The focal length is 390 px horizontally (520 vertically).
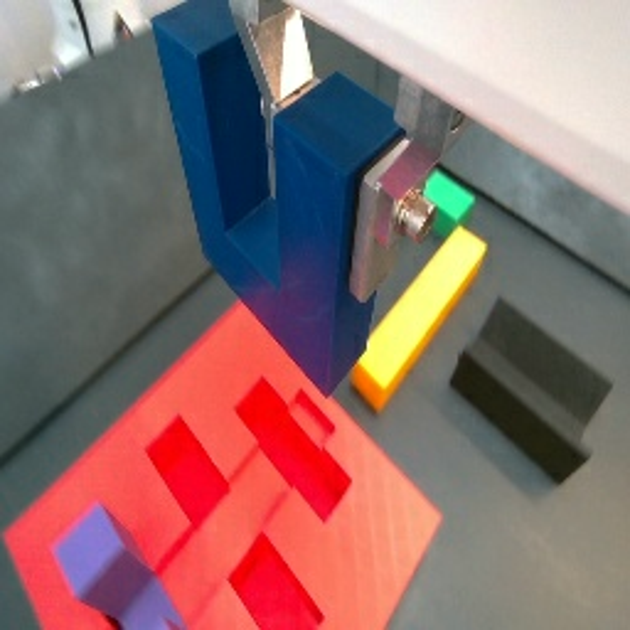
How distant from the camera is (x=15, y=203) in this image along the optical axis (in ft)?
1.172

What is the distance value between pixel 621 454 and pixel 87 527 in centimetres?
45.7

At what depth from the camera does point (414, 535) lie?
283 millimetres

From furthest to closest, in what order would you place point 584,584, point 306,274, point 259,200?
point 584,584, point 259,200, point 306,274

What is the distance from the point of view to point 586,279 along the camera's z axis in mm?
472

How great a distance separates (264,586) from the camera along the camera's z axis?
30.4 centimetres

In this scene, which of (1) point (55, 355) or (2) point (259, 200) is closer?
(2) point (259, 200)

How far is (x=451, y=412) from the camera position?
0.388 metres

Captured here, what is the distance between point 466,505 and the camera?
1.131ft

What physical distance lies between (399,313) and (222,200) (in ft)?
0.822

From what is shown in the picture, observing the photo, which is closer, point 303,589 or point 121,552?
point 121,552

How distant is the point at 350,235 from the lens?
139 millimetres

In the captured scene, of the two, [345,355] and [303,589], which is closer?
[345,355]

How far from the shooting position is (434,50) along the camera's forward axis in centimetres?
6.9

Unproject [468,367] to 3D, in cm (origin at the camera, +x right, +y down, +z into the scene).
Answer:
(15.5, 3.6, 37.0)

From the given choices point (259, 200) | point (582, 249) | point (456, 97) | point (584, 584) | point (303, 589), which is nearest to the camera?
point (456, 97)

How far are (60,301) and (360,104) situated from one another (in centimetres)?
36.1

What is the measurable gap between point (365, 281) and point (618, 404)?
0.395 metres

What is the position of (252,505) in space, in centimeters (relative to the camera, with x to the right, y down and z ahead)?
(-4.3, 11.0, 30.1)

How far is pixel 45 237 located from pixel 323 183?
35.6cm

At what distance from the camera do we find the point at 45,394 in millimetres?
373

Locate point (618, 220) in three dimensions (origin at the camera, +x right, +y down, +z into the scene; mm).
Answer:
(376, -88, 461)

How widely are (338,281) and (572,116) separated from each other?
0.096 meters
